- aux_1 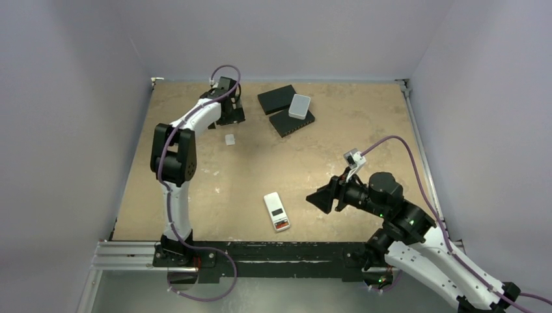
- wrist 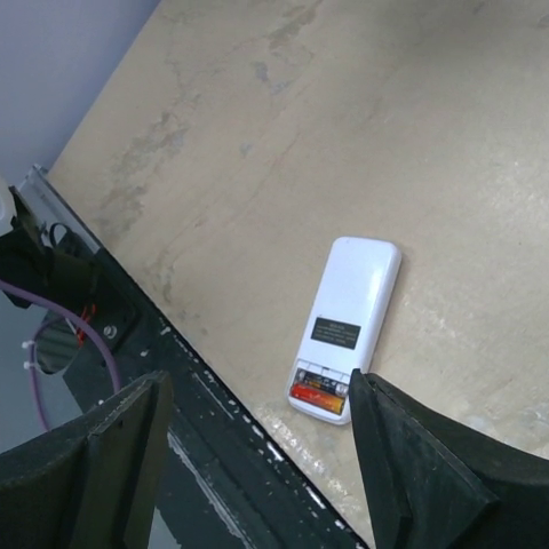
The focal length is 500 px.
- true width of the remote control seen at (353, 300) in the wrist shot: 5.3 cm
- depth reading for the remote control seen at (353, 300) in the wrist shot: 35.4 cm
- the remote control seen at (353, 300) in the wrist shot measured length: 13.3 cm
